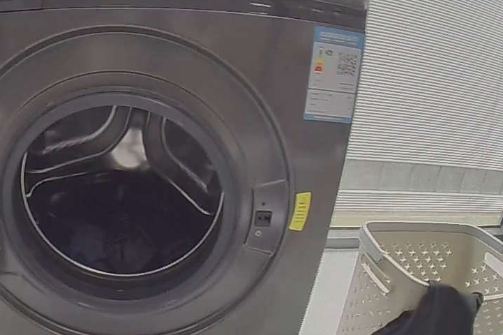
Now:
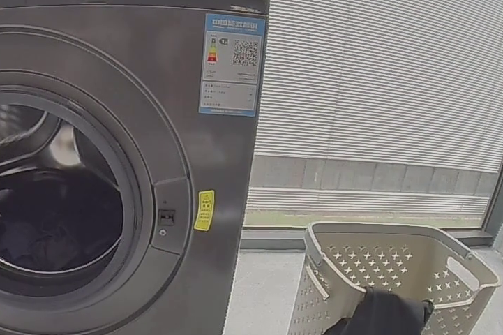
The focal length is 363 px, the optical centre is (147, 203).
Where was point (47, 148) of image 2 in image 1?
[111, 150]
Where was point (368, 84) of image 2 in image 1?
[398, 87]
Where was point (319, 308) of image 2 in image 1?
[378, 303]
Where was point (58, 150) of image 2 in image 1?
[120, 152]
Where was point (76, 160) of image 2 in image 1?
[139, 162]
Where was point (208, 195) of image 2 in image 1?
[305, 197]
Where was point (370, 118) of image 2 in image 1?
[400, 120]
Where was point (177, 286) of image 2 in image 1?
[266, 285]
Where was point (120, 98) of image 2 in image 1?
[230, 102]
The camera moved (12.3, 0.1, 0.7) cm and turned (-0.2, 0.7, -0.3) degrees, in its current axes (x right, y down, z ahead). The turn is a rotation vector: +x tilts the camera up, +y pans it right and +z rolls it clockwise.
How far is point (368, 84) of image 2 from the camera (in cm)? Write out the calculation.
Same point in image 1: (398, 87)
Lens distortion: too large to triangulate
Depth ≈ 111.5 cm
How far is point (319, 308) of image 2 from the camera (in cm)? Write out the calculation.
Same point in image 1: (378, 303)
Lens distortion: too large to triangulate
Depth ≈ 62.5 cm
